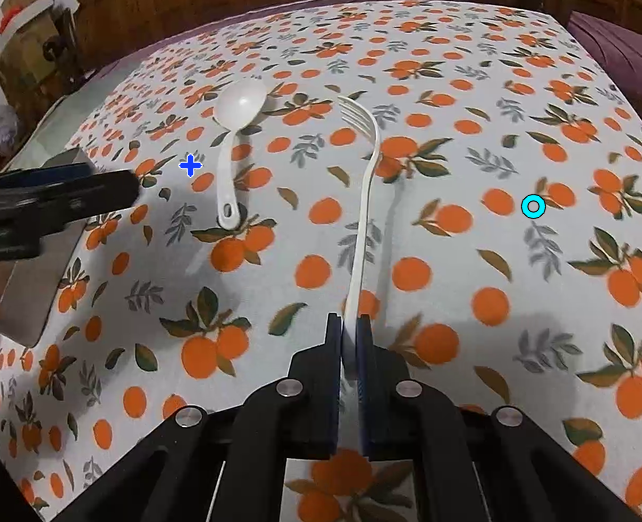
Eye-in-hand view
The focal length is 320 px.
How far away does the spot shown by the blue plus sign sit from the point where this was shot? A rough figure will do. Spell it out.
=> Two hundred sixty-five millimetres.
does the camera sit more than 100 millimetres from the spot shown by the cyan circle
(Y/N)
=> Y.
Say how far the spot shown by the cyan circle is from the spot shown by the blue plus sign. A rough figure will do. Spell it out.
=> Two hundred seventy-three millimetres.
